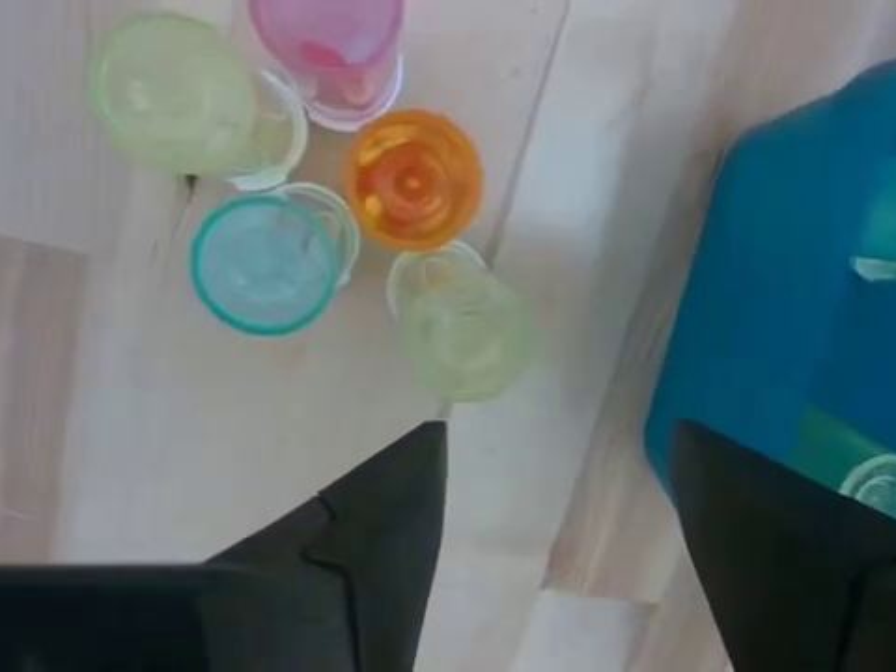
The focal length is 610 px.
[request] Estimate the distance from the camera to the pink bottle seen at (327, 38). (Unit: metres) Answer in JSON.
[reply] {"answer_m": 0.088}
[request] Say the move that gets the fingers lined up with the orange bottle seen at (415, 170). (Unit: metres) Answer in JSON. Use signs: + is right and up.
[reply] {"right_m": -0.025, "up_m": 0.047}
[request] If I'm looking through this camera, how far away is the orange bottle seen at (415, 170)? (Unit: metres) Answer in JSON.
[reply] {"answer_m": 0.095}
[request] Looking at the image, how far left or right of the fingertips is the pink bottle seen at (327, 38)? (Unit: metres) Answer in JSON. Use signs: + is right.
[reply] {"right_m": -0.036}
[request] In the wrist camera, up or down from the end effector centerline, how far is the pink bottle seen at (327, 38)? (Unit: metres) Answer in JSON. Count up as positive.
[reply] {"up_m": 0.066}
